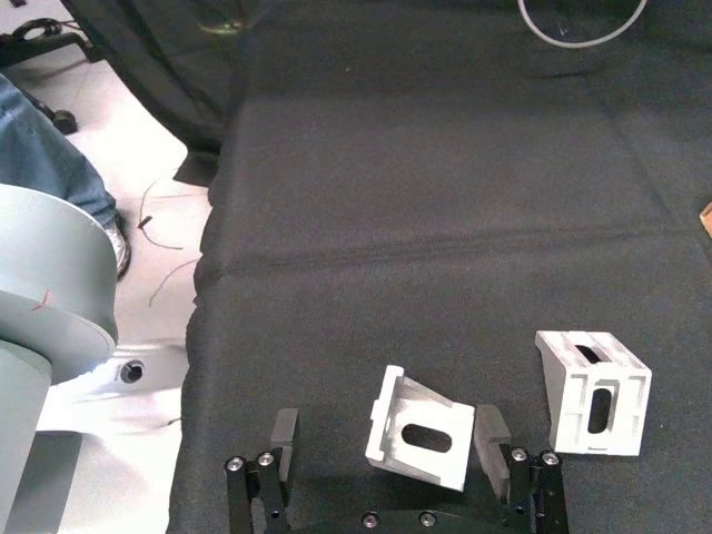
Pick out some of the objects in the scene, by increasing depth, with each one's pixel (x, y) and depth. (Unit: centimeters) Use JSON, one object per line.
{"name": "white plastic bracket", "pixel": [597, 391], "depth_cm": 18.1}
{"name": "white plastic bracket", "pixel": [402, 402], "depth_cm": 19.1}

